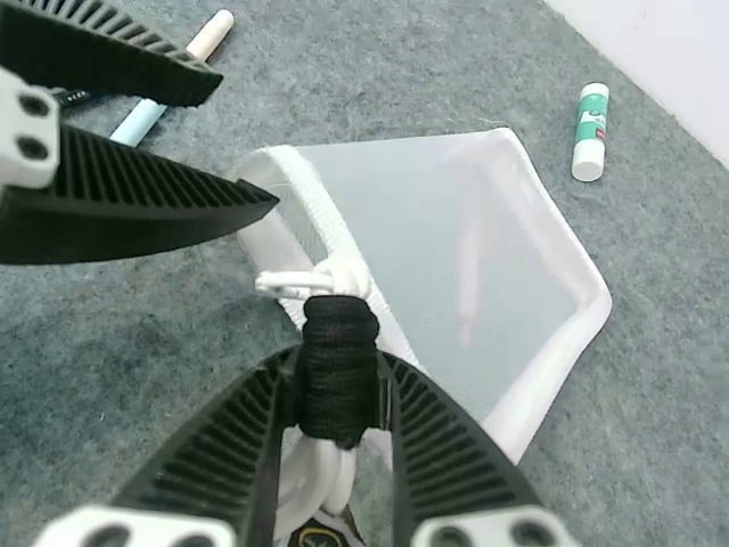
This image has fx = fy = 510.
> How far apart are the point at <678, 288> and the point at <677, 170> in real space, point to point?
10.1cm
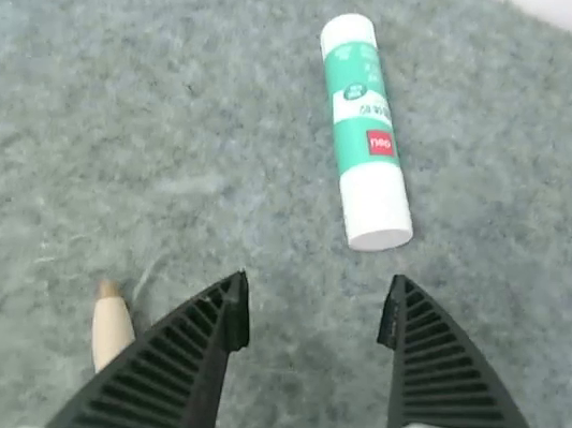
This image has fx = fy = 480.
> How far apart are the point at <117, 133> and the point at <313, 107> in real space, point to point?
7.0cm
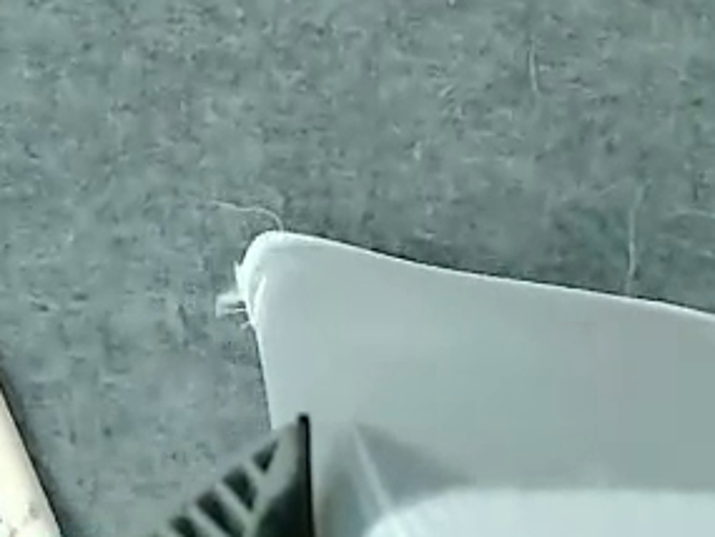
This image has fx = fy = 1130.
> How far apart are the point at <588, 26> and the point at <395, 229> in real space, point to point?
8.9cm
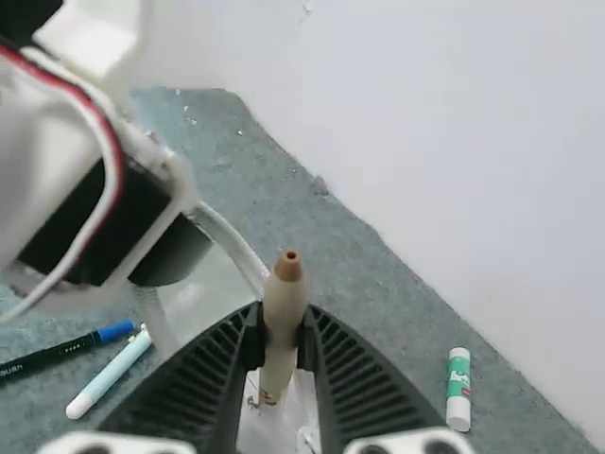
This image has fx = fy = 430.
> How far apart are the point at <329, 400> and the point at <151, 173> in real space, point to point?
7.2cm
